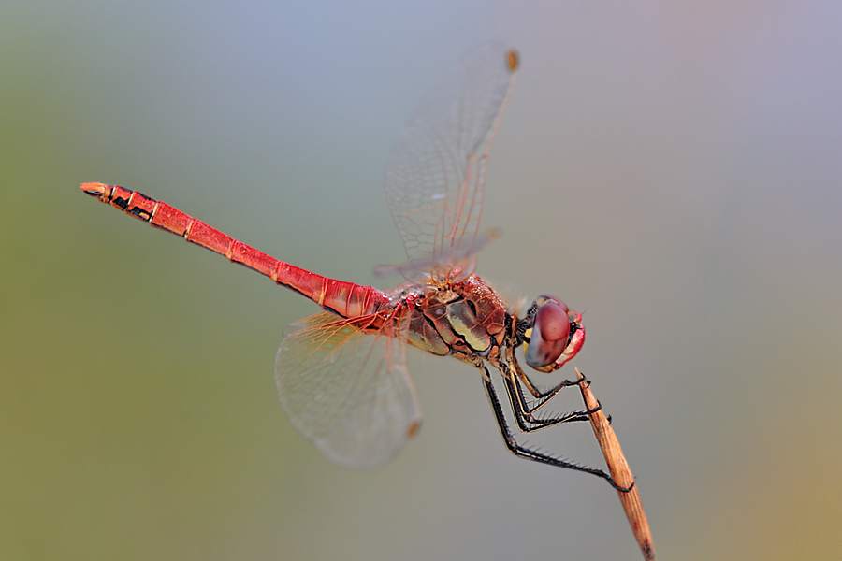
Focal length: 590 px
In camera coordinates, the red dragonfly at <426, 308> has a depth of 4.4 cm.
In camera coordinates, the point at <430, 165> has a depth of 4.8 cm.
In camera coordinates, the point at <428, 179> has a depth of 4.8 cm.
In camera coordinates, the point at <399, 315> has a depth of 4.4 cm.
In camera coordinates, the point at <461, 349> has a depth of 4.3 cm.
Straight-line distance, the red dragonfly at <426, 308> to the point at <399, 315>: 0.2 cm.
